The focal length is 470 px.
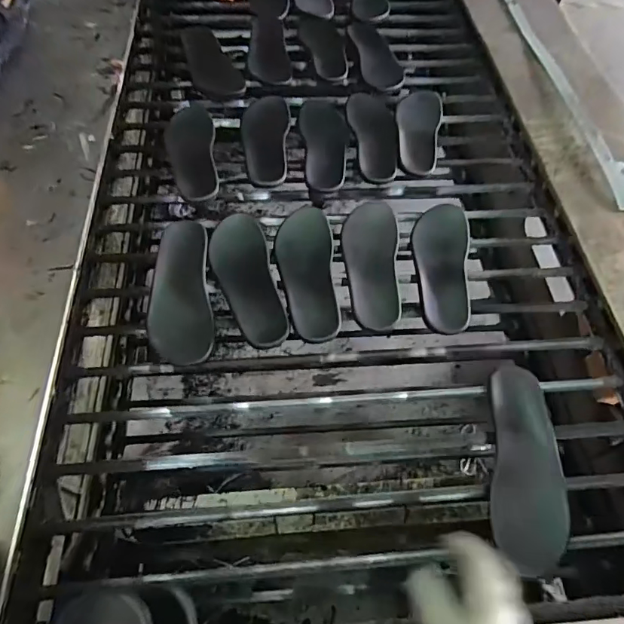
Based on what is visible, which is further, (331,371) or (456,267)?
(331,371)

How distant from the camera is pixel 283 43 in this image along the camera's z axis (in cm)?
103.9

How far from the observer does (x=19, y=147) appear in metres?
0.818

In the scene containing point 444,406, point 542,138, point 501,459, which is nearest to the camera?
point 501,459

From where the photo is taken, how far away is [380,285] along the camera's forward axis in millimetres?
707

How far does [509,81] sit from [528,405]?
720 mm

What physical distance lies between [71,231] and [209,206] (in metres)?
1.079

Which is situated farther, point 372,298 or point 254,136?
point 254,136

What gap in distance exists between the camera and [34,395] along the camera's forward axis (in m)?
0.585

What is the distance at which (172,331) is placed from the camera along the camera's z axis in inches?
26.11

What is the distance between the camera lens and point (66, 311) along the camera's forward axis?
25.91 inches

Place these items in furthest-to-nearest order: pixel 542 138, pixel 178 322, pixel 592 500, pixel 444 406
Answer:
pixel 444 406
pixel 542 138
pixel 592 500
pixel 178 322

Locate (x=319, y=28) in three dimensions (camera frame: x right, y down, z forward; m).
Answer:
(0.017, -0.671, 1.103)

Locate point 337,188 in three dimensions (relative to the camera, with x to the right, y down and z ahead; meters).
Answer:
(0.045, -0.219, 0.830)

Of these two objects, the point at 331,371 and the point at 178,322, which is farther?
the point at 331,371

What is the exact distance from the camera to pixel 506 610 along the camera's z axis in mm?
395

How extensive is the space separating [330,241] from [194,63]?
22.83 inches

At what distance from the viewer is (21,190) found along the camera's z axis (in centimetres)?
78.5

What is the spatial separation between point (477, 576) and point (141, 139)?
1.224 meters

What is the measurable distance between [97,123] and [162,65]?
0.650 meters

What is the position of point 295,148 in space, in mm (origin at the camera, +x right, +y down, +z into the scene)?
(-32, -327, 935)

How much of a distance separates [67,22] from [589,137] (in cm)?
111.1

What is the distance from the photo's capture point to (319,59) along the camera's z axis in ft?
3.314
